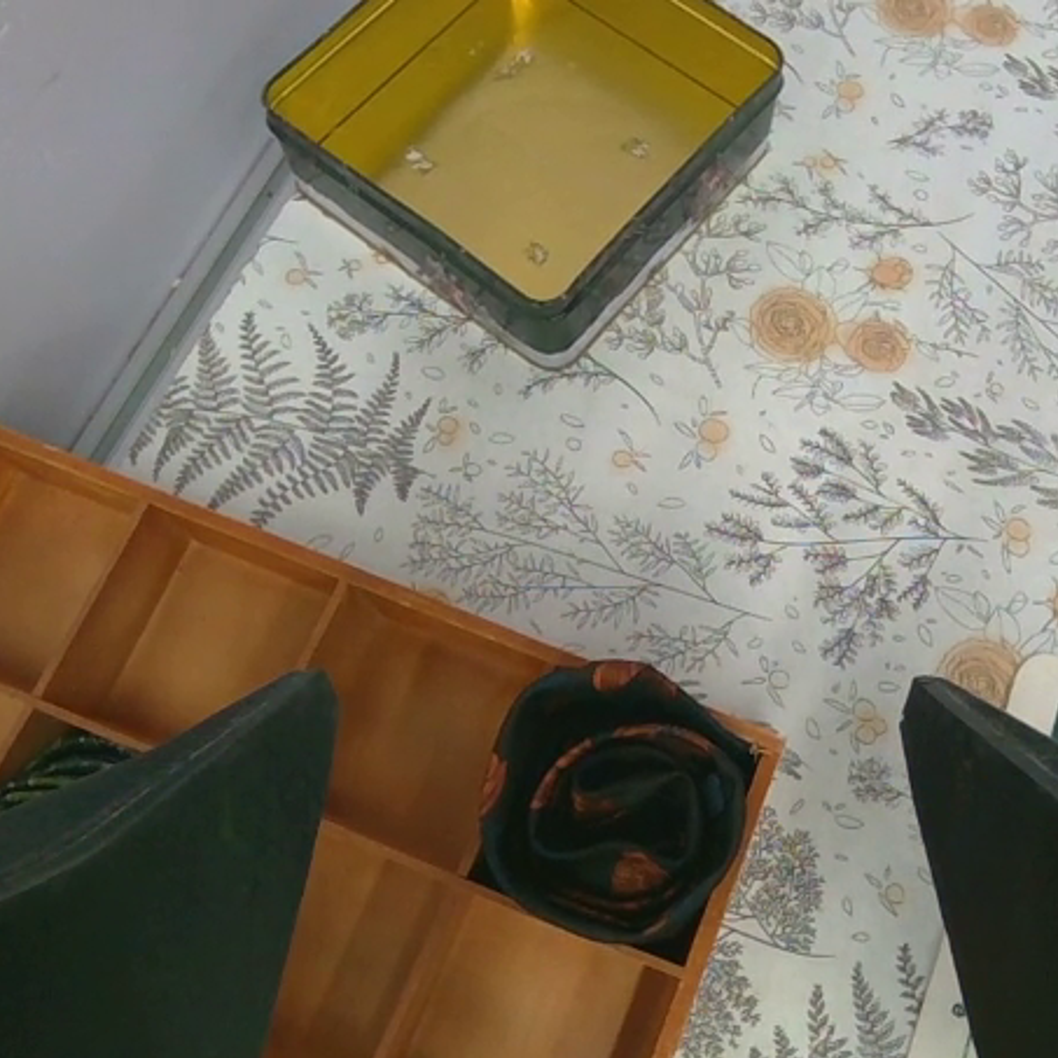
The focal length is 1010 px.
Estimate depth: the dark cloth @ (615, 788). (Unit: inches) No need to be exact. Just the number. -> 14
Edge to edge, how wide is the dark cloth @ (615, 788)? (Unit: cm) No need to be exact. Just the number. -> 9
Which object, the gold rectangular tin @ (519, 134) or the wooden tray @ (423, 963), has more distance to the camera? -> gold rectangular tin
